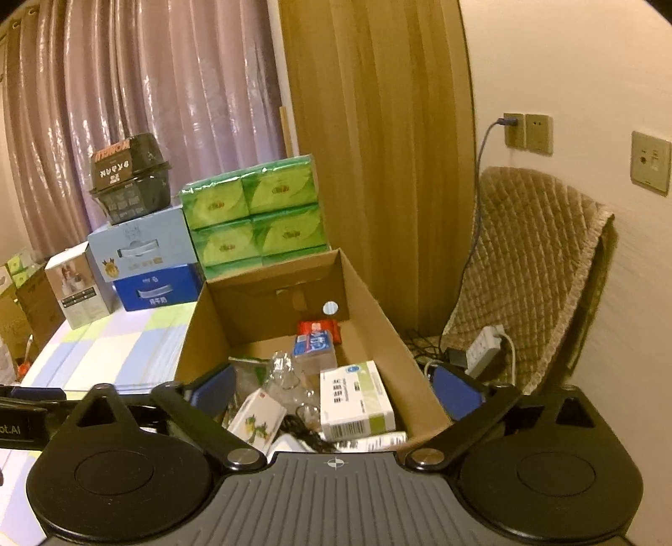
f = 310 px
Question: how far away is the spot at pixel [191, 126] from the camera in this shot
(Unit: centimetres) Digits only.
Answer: 131.8

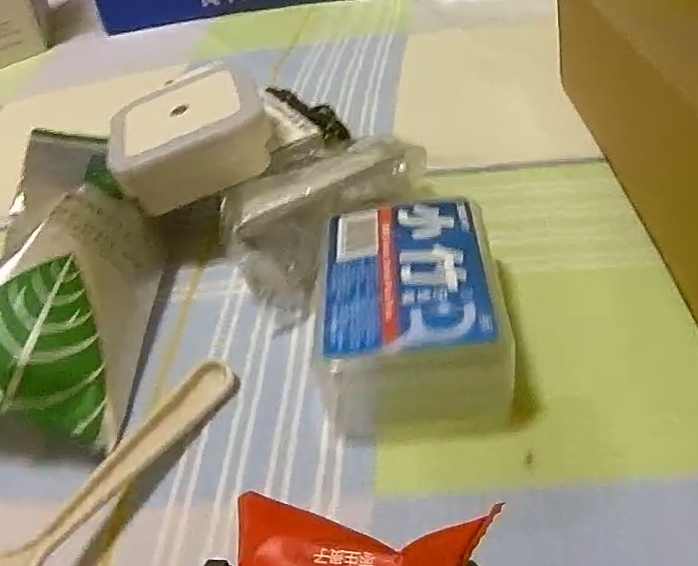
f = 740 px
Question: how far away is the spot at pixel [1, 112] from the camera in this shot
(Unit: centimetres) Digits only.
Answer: 49.3

